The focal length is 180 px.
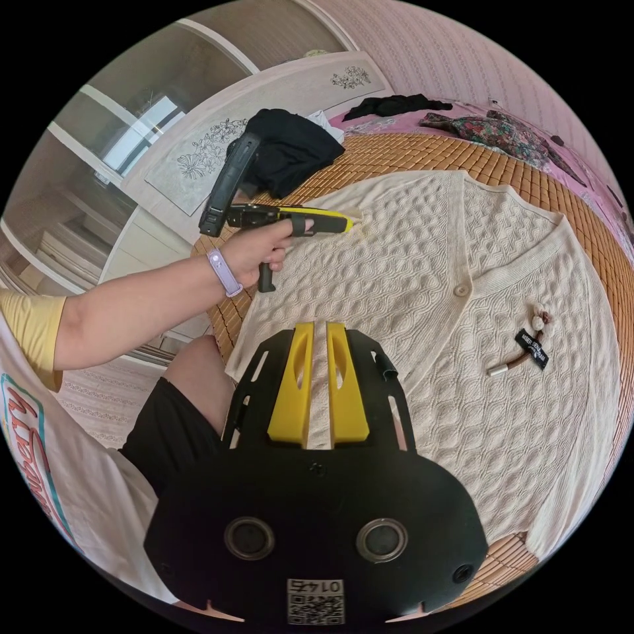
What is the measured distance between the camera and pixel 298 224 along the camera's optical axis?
0.230m

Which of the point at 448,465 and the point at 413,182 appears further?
the point at 413,182

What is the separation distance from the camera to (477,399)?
0.444 ft

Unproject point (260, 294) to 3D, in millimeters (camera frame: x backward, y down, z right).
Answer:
(-337, -53, -110)

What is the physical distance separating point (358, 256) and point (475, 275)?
0.556ft

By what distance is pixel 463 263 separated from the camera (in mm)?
194

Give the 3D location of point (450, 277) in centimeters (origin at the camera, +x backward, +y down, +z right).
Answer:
(-19.8, -5.8, 16.8)

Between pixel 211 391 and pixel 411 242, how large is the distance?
465mm

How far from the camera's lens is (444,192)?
0.808 feet

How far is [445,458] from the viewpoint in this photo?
5.03 inches

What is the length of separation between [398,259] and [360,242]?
0.239 feet

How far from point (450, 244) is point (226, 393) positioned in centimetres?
49.7

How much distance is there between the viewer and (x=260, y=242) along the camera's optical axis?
8.53 inches

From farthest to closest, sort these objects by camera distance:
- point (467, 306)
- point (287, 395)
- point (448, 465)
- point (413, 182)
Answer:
point (413, 182)
point (467, 306)
point (448, 465)
point (287, 395)

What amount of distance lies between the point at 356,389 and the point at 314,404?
156mm

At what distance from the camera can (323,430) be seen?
196mm

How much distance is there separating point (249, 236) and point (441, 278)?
25.0cm

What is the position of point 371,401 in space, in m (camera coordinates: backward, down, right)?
(-0.068, 0.032, 0.021)

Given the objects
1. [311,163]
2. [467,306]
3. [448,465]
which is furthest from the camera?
[311,163]

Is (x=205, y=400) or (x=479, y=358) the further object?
(x=205, y=400)

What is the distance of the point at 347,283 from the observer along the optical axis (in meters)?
0.258

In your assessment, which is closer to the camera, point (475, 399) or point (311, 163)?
point (475, 399)

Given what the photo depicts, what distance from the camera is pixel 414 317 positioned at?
19.5cm
